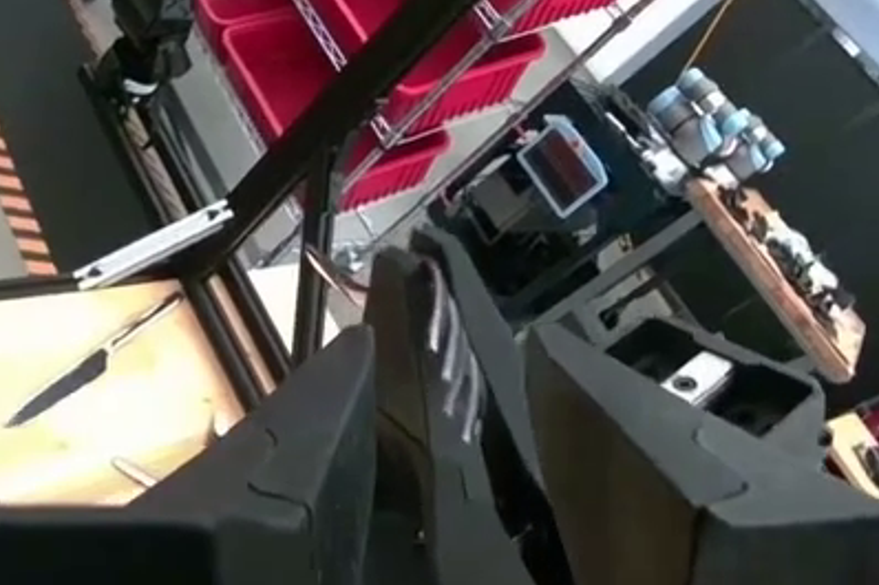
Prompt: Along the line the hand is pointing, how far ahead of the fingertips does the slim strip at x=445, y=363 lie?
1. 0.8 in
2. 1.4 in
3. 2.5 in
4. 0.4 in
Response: 1

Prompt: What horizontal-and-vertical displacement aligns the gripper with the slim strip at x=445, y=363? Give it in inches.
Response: right: 0.1 in and down: 0.5 in

